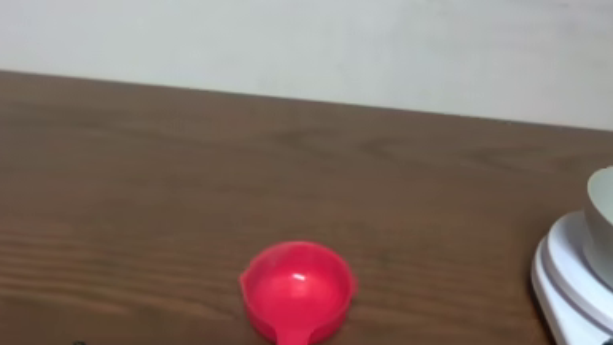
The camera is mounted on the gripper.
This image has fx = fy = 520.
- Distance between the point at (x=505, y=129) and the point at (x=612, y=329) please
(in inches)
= 13.1
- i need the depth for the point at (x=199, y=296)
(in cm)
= 33.2
